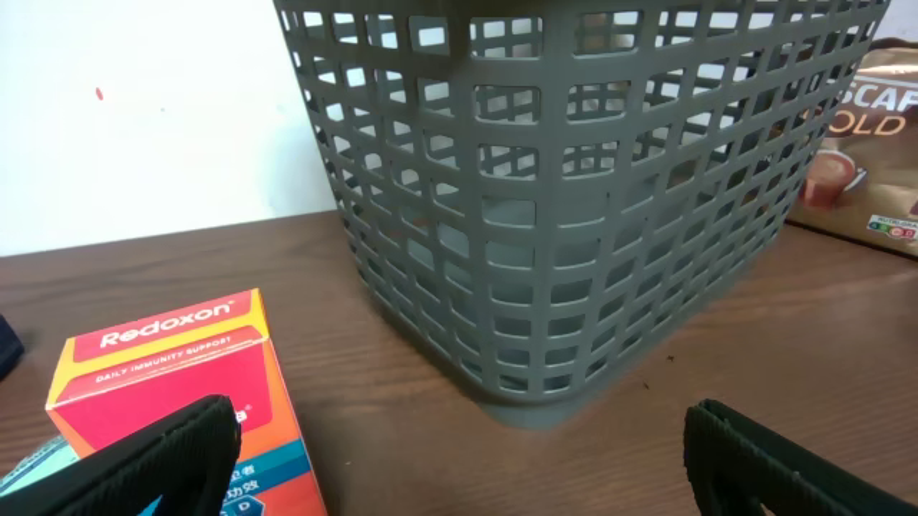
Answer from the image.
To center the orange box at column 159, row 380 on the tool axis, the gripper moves 102 mm left and 34 mm down.
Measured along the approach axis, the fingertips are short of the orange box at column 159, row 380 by 51 mm.
